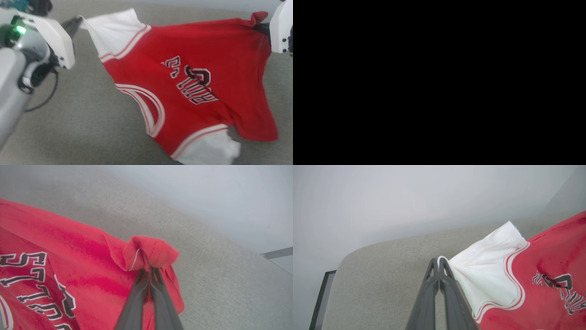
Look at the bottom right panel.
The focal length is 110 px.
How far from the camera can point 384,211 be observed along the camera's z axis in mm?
462

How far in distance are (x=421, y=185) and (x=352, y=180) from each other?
22.3cm

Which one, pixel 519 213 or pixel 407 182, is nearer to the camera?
pixel 407 182

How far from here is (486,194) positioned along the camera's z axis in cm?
46.2

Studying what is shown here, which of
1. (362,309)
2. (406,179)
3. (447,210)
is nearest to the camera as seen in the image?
(362,309)

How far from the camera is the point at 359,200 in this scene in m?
0.41

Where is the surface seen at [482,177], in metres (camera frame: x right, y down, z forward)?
(0.157, -0.241, 0.402)

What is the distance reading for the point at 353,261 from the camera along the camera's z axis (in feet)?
1.21

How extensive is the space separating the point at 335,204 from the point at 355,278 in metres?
0.30

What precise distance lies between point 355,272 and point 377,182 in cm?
30.1

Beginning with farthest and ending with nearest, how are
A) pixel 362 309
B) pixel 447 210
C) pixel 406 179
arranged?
pixel 447 210, pixel 406 179, pixel 362 309

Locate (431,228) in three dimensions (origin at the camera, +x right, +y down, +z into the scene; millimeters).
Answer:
(-37, -77, 570)

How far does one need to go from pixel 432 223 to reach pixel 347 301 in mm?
418

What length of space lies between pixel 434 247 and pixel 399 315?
21.6 cm

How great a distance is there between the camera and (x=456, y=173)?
1.247 ft

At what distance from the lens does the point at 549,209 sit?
57.3 centimetres

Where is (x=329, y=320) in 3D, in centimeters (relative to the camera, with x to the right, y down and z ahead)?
(-28.0, 19.6, 26.8)

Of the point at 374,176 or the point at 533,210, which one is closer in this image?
the point at 374,176

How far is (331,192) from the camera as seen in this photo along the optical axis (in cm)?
37.0

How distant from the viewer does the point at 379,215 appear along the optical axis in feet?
1.56

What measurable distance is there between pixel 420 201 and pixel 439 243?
7.53 inches

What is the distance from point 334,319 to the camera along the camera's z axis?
10.55 inches
